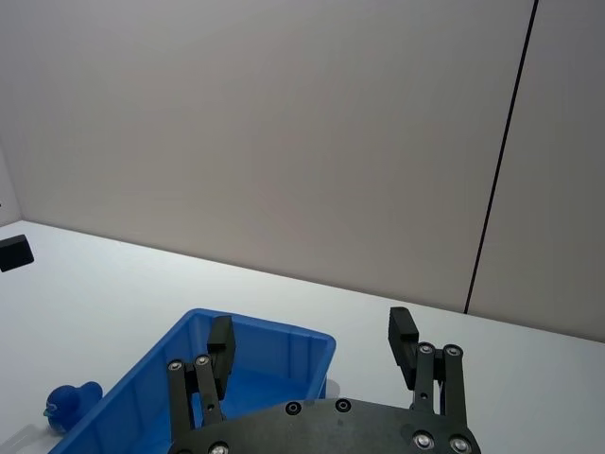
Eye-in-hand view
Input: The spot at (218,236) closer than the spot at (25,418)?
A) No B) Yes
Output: A
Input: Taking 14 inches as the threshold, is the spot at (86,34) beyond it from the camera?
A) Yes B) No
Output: A
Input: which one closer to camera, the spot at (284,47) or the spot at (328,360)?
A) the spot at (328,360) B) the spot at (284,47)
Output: A
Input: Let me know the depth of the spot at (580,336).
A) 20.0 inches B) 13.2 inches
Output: A
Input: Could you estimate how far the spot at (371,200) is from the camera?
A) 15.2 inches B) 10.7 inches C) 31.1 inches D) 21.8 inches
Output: D
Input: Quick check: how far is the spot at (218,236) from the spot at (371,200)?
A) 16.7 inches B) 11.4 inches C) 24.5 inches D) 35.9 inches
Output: B
